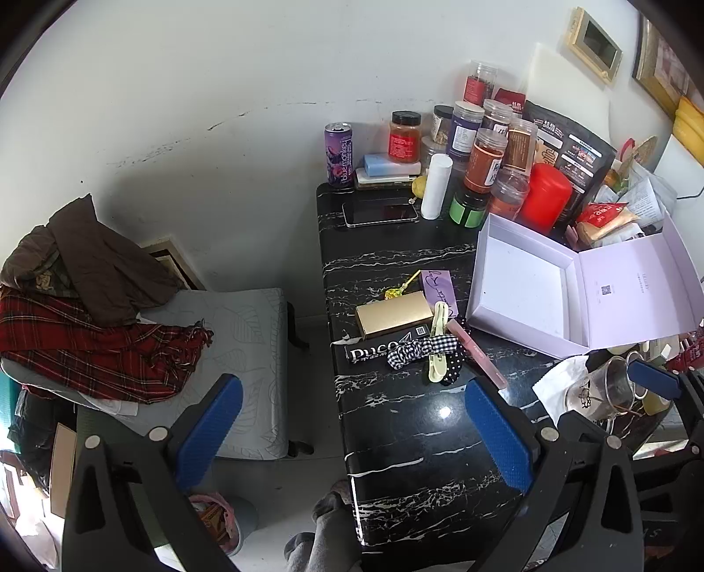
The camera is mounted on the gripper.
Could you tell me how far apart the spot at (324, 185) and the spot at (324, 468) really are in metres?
0.968 m
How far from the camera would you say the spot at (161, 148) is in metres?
0.422 m
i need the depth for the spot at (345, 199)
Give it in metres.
0.545 m
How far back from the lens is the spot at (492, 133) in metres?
0.368 m
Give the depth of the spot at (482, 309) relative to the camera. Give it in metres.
0.347 m
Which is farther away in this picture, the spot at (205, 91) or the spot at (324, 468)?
The spot at (324, 468)
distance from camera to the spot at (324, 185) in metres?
0.577 m
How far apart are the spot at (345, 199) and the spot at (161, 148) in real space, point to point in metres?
0.447 m
